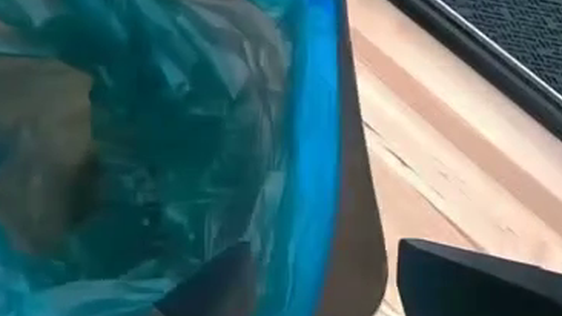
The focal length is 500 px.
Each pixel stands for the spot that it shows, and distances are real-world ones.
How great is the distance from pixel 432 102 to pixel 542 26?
1.482 ft

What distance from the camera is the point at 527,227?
431mm

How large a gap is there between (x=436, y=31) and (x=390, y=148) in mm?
138

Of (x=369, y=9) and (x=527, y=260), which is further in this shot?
(x=369, y=9)

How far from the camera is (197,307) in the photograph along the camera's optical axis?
0.07 metres

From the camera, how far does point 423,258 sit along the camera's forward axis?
0.300 ft

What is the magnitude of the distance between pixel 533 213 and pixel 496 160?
56 millimetres

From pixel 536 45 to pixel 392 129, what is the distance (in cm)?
46.5

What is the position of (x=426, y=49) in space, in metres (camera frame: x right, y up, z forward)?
(0.142, 0.106, 0.491)

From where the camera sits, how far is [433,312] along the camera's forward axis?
8.5 centimetres

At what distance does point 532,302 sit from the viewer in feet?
0.21

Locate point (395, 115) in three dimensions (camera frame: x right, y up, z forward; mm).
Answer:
(104, 38, 457)

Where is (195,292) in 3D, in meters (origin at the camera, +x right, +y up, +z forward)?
(-0.014, -0.022, 0.079)

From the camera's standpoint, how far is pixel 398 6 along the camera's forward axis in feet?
1.66

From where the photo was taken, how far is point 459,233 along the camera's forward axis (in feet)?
1.38

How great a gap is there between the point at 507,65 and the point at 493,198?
0.443 ft

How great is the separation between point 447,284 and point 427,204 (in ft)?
1.18

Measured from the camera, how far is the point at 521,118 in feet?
1.56

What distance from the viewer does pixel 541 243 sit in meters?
0.43
